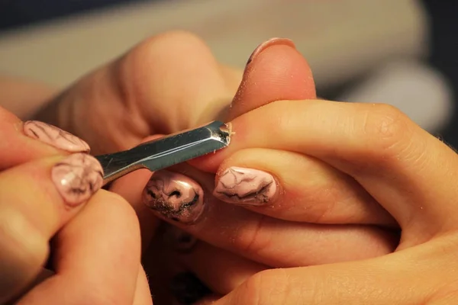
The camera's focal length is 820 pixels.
Q: Can you estimate how far point column 179, row 177 is from the metal manicure tool at column 166, row 150?
A: 1.2 centimeters
Q: Is the metal manicure tool at column 166, row 150 nearer than 14 centimeters to the camera or not?
Options: Yes | No
A: No
Q: the depth at point column 298, row 253?
Options: 20.5 centimeters | 39.7 centimeters | 76.9 centimeters | 149.0 centimeters
A: 20.5 centimeters
Q: I'd like the distance from the camera to point column 278, row 133.
Options: 19.0 centimeters | 10.7 centimeters | 33.7 centimeters
A: 19.0 centimeters
Q: distance from point column 183, row 256 to point column 278, row 133?
Options: 5.3 centimeters | 1.9 centimeters | 3.1 centimeters
A: 5.3 centimeters
Q: Looking at this photo, what's the depth of point column 183, row 256?
Options: 31.7 centimeters | 44.8 centimeters | 63.3 centimeters | 22.4 centimeters
A: 22.4 centimeters
Q: Find the distance between point column 179, row 177 and the camera.
Options: 19.6 centimeters | 32.8 centimeters
A: 19.6 centimeters
